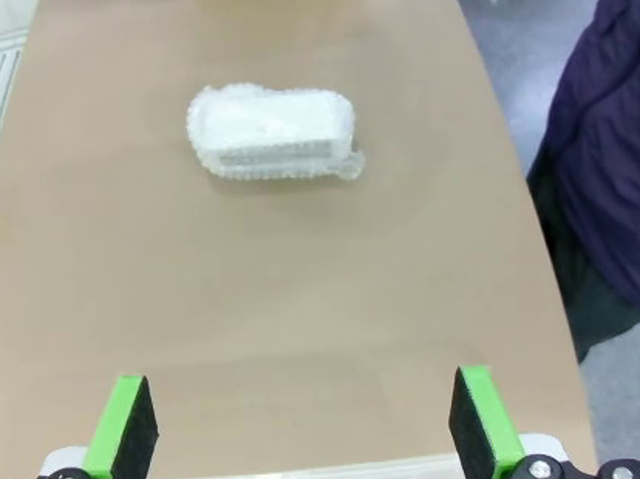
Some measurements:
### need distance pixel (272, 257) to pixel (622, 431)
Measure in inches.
I'd say 49.3 inches.

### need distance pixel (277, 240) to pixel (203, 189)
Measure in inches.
I'd say 3.9 inches.

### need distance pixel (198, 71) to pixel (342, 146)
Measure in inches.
I'd say 9.3 inches.

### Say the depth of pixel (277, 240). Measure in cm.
53.8 centimetres.

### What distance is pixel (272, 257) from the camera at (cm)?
Close to 52.9 centimetres.

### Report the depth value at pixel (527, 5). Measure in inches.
78.9 inches, roughly.

